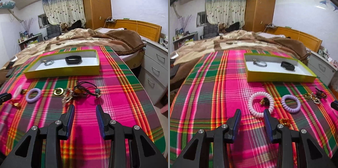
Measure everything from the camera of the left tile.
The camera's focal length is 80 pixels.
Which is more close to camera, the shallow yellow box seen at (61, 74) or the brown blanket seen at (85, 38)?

shallow yellow box

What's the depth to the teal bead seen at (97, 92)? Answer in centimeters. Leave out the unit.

18

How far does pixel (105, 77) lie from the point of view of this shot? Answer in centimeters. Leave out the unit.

23

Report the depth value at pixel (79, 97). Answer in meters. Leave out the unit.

0.18

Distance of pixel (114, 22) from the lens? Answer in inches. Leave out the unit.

55

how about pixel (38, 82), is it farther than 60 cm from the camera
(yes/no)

No

